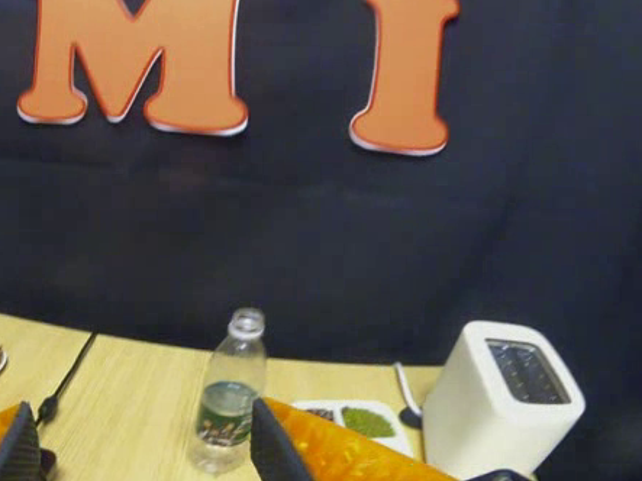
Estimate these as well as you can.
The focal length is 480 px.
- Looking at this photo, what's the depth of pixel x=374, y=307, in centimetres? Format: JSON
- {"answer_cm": 78.1}
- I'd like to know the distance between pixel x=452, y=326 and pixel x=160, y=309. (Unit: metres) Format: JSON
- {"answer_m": 0.505}
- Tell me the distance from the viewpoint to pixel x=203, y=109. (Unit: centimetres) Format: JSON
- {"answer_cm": 64.5}
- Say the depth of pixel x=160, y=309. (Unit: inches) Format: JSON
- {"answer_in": 28.9}
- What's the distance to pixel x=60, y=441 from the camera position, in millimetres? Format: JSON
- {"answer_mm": 448}
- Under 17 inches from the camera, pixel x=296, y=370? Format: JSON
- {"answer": false}
